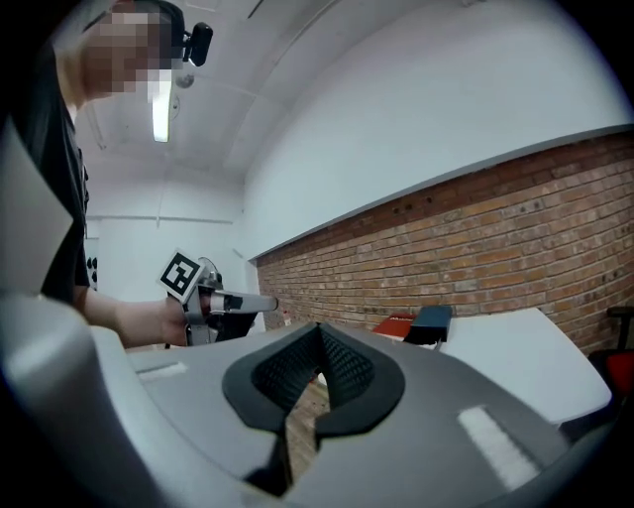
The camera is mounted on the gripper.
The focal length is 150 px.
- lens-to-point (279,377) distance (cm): 7
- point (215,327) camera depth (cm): 20
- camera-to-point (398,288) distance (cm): 80
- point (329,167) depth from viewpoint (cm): 101
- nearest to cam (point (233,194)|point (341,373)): point (341,373)
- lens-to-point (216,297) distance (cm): 20
